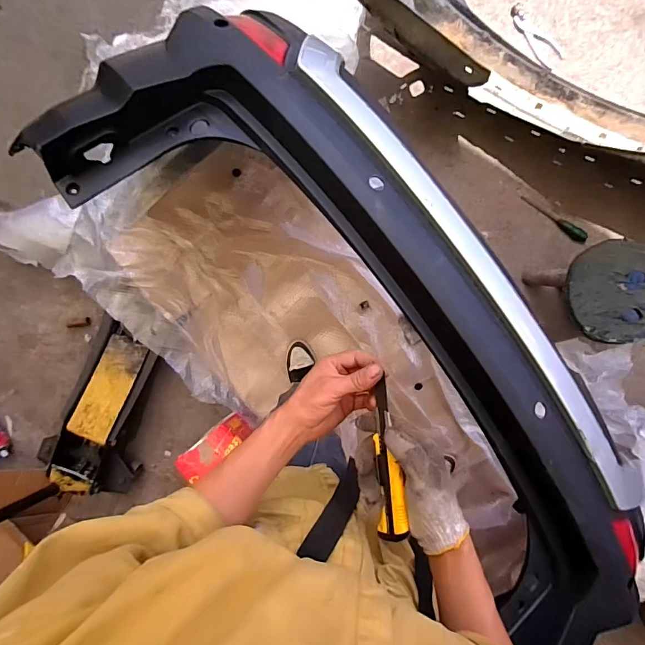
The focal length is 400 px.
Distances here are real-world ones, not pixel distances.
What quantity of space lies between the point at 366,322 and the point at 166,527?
105.5cm

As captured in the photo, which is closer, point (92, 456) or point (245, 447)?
point (245, 447)

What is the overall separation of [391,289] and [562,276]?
685mm

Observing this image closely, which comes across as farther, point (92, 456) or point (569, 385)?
point (92, 456)

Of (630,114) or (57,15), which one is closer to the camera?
(630,114)

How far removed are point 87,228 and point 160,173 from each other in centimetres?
37.2

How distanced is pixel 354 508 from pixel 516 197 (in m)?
1.24

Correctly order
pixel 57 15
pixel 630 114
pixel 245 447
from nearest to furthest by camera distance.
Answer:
1. pixel 245 447
2. pixel 630 114
3. pixel 57 15

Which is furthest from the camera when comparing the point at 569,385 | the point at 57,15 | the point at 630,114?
the point at 57,15

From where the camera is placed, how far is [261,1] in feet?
4.46

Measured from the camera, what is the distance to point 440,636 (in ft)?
0.96

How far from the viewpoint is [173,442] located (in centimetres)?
146.6

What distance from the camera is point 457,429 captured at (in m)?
1.36

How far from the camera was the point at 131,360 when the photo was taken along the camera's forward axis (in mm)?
1388

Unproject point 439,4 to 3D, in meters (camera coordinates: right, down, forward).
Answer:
(0.351, -0.947, 1.258)

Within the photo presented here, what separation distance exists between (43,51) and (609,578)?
2.19 metres

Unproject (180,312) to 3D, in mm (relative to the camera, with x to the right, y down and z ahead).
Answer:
(-484, -31, 1380)

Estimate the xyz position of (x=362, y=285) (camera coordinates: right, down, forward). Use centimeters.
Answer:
(13.3, -11.9, 134.5)

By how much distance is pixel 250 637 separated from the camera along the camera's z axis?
0.24 m

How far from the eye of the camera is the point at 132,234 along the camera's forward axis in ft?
4.58

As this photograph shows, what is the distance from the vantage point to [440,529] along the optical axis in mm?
396

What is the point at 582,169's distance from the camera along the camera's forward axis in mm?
1341

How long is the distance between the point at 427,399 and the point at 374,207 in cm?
85.7
